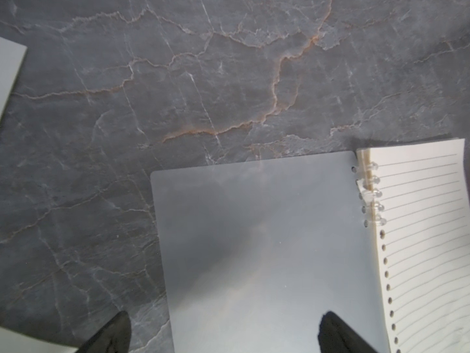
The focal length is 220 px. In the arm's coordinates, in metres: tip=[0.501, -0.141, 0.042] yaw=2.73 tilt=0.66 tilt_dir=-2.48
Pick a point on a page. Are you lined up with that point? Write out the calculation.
Page: at (432, 276)
Spot straight below the gripper: (207, 294)
Gap right in the picture ≈ 0.203 m
Gap up in the picture ≈ -0.007 m (measured in the arm's xy plane; from this camera angle, the point appears above the landing spot)
Picture right, in the arm's axes = (cos(yaw), sin(yaw)) = (cos(2.73), sin(2.73)) = (-0.916, 0.400)
Picture up, in the arm's axes = (-sin(yaw), cos(yaw)) = (-0.400, -0.916)
Move = gap right × picture right + gap up × picture up = 0.203 × (-0.916, 0.400) + (-0.007) × (-0.400, -0.916) = (-0.183, 0.088) m
Goal = tip + move = (0.501, -0.141) + (-0.183, 0.088) = (0.318, -0.053) m
Distance to move = √((-0.183)² + 0.088²) = 0.203 m
Lined up (within 0.02 m)? 0.203 ≥ 0.02, so no
